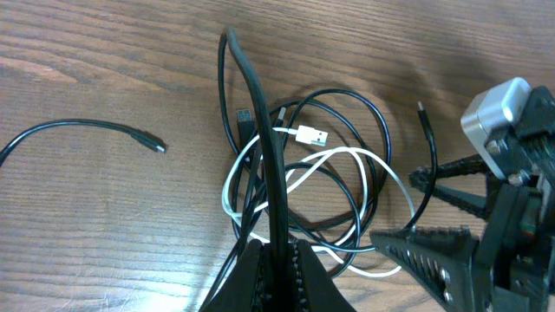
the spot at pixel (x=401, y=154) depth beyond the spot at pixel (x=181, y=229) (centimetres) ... 5
